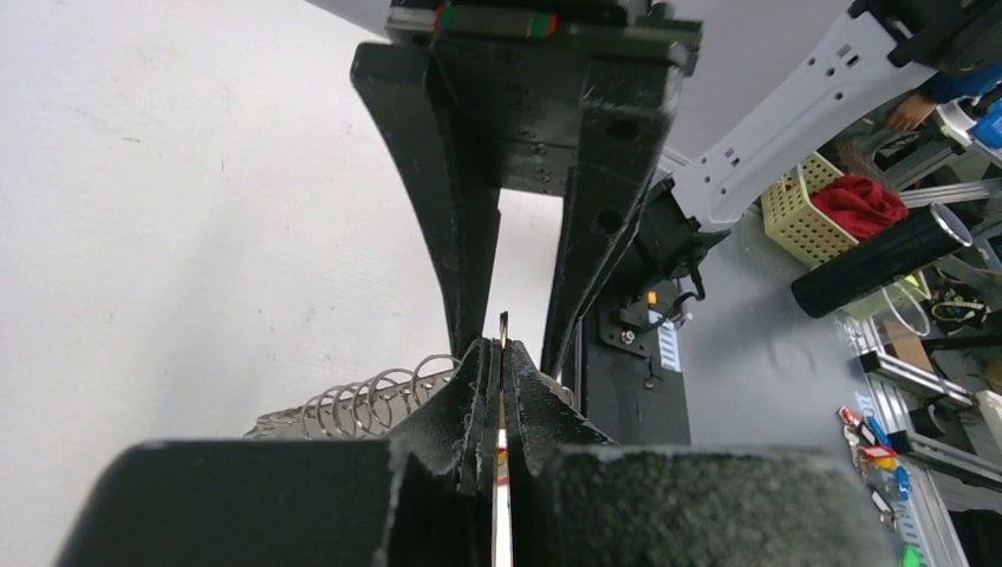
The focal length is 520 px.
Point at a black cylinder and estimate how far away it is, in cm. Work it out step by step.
Location: (930, 235)
Opposite edges: (869, 238), (890, 283)
Apparent size = sqrt((890 - 869)^2 + (283 - 238)^2) = 50 px
Real size ≈ 6.8 cm
Distance from the camera = focal length * real size / apparent size = 520 * 6.8 / 50 = 70.7 cm
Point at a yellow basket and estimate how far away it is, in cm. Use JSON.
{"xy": [808, 235], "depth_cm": 81.6}
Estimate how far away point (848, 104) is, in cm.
36.9
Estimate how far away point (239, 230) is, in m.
0.42
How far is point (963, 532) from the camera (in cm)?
71.6
